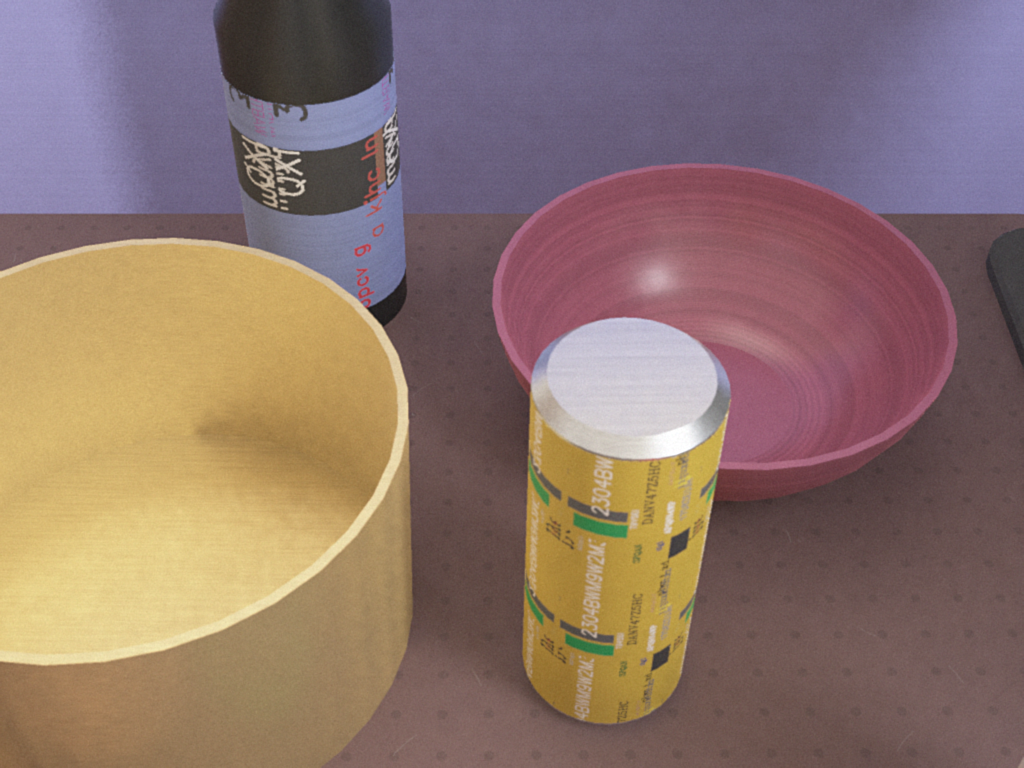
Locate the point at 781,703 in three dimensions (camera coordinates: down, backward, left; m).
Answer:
(0.104, -0.436, -0.088)

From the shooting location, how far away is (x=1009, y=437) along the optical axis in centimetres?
52.2

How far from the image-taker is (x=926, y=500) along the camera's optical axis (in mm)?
498

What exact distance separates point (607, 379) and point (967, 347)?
10.48 inches

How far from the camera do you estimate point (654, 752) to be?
0.422 metres

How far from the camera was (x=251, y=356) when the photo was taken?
1.578 ft

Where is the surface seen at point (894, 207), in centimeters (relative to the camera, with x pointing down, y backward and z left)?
(-11.7, -88.4, -25.4)

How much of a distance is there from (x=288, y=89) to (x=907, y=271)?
0.799 ft

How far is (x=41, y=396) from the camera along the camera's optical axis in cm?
47.4

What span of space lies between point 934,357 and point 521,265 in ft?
0.518

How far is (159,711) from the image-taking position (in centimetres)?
35.4

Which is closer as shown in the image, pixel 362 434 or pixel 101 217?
pixel 362 434

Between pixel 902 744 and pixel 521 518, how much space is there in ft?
0.499

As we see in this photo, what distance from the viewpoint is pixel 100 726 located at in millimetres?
355

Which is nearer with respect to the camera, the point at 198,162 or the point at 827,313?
the point at 827,313

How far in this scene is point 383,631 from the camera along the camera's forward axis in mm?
412

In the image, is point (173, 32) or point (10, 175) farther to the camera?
point (10, 175)
